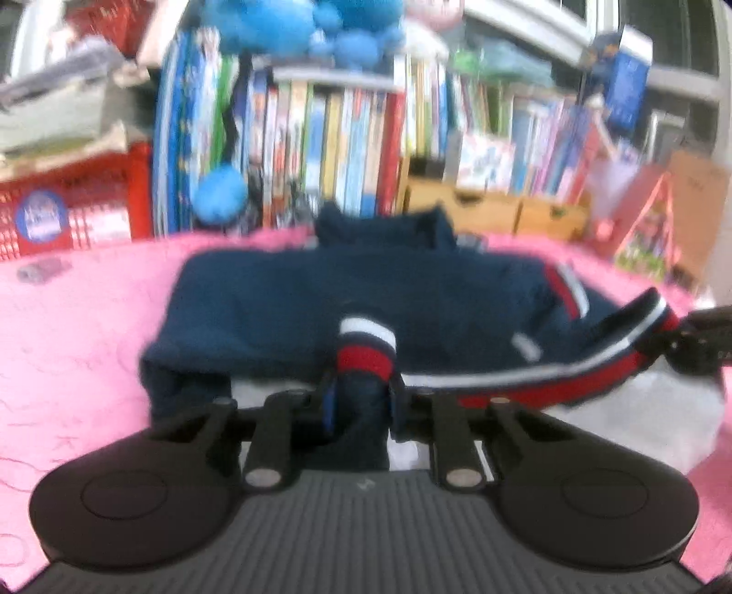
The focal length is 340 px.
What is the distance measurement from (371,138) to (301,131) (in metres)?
0.11

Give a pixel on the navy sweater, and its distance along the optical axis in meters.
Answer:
(366,292), 0.288 meters

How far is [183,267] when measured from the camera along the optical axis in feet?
0.99

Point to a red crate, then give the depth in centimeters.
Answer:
(77, 205), 31.9 centimeters

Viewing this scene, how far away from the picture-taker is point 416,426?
0.304 feet

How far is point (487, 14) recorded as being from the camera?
0.54m

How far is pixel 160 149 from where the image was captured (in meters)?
0.35

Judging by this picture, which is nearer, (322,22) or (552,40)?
(322,22)

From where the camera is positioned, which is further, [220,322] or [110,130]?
[110,130]

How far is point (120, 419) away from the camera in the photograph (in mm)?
155

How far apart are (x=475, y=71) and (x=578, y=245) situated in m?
0.42

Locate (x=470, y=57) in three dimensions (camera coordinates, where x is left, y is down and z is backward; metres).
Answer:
(-0.209, -0.473, -0.532)

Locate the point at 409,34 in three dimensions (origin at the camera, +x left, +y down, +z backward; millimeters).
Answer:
(-76, -450, -457)

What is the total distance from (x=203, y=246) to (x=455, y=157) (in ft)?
1.35

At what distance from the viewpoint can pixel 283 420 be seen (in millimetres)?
80

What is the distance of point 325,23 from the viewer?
0.37m

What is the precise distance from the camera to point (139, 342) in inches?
8.65

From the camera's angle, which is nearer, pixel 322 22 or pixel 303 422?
pixel 303 422

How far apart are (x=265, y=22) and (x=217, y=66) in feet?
0.29
